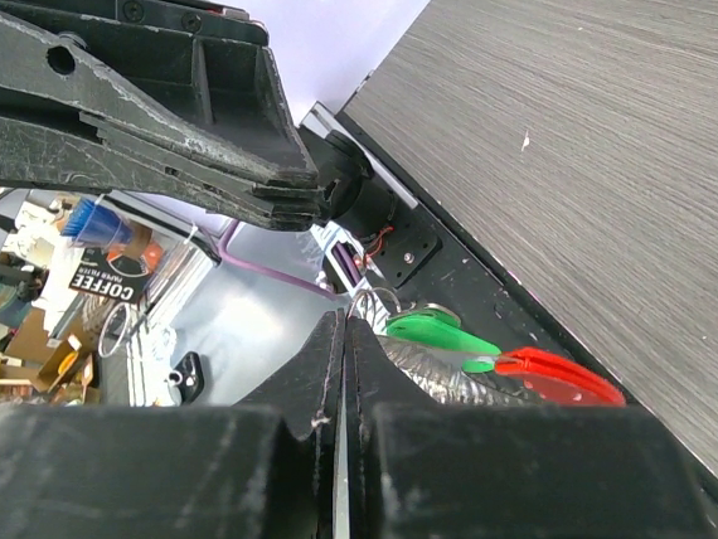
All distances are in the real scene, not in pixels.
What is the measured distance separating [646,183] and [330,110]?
20.53 inches

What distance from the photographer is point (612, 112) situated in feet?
1.377

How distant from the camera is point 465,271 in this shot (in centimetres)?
46.3

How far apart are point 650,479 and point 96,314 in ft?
5.672

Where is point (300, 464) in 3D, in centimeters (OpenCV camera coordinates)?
(-0.5, 1.8, 4.5)

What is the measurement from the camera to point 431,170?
0.550 metres

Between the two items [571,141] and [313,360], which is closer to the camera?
[313,360]

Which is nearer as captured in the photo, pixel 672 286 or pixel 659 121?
pixel 672 286

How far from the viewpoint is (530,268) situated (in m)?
0.419

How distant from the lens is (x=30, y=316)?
10.819ft

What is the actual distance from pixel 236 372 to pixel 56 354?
11.310 feet

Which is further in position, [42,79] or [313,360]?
[42,79]

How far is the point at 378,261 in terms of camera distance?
1.772 feet

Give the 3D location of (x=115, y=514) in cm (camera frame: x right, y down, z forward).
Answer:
(-1.5, 1.5, 3.0)

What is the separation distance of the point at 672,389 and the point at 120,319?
1024 millimetres

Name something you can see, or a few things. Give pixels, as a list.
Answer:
- green key (442, 331)

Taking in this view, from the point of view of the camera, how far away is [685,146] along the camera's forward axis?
367 millimetres

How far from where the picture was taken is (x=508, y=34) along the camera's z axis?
1.791ft
